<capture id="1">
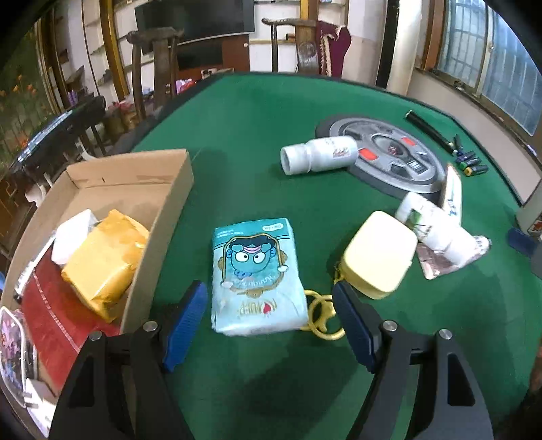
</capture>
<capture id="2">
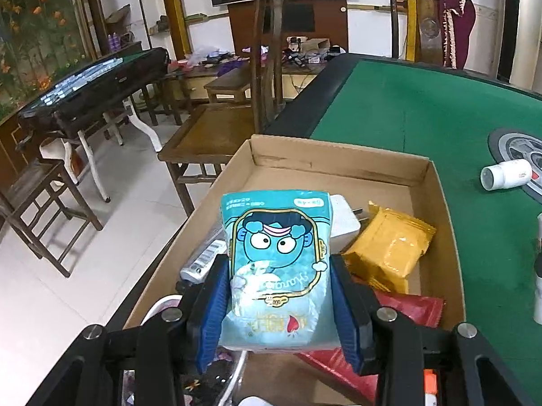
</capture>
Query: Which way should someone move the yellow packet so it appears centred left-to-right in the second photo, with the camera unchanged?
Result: left
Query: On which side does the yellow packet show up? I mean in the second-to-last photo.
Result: left
